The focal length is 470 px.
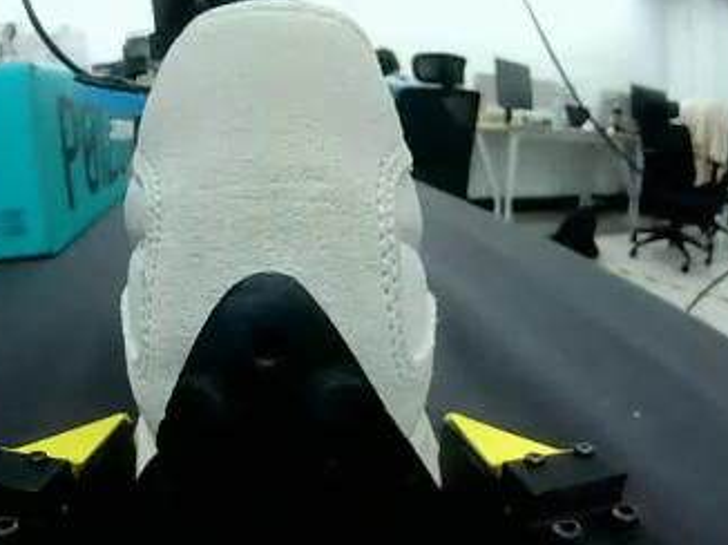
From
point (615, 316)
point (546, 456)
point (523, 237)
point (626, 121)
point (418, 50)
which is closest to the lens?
point (546, 456)

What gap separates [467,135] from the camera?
2.166m

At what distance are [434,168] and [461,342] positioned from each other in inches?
82.08

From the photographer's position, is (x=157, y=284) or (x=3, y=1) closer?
(x=157, y=284)

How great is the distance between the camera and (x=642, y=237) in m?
3.008

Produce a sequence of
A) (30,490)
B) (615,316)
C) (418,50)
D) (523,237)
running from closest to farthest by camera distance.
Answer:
(30,490) → (615,316) → (523,237) → (418,50)

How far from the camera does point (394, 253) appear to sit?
78mm

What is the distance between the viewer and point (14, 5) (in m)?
2.257

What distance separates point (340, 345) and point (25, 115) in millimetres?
340

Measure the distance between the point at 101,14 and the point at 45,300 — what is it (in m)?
3.210

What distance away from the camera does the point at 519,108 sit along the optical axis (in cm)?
318.8

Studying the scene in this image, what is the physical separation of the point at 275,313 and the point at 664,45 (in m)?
5.412

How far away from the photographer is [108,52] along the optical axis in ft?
8.332

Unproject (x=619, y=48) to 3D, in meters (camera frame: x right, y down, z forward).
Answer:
(2.515, -2.044, 3.640)

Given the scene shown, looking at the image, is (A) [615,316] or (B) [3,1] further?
(B) [3,1]

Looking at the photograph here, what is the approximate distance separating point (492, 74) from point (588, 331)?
359.5cm

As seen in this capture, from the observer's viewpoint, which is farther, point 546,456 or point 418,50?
point 418,50

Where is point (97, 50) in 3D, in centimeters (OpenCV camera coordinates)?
(-172.6, -148.7, 251.0)

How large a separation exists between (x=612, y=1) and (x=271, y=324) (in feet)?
16.077

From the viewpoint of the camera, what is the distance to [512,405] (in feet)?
0.541

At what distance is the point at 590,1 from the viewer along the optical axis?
3.426 meters

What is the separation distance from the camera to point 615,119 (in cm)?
364.6

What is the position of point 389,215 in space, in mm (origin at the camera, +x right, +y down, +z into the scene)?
(4, -9, 77)
